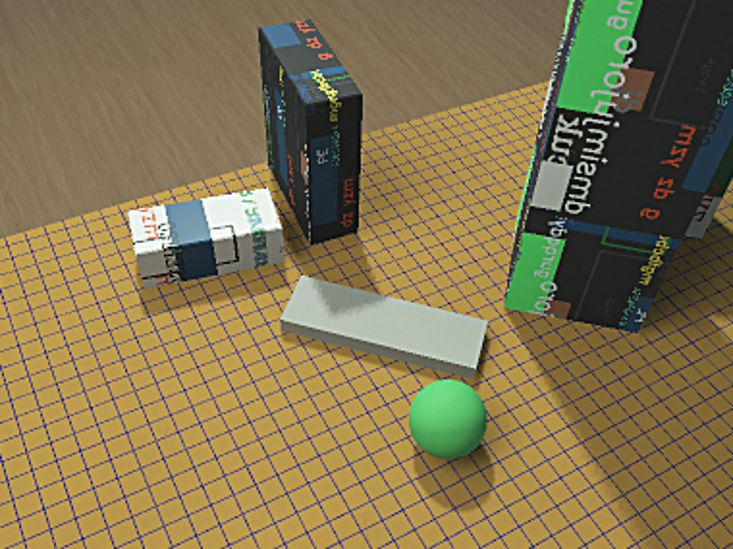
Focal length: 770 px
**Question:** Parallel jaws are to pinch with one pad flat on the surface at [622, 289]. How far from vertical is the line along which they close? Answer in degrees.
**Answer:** 90°

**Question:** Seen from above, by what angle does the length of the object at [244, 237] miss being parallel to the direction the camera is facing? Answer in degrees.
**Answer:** 71°

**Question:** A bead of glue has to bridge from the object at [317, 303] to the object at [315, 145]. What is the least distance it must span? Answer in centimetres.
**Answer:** 3 centimeters

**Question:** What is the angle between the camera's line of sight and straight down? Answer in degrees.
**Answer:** 43°

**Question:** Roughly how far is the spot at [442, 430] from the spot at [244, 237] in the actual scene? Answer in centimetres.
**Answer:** 15 centimeters

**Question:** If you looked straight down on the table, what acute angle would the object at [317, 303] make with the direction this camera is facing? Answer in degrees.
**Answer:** 76°

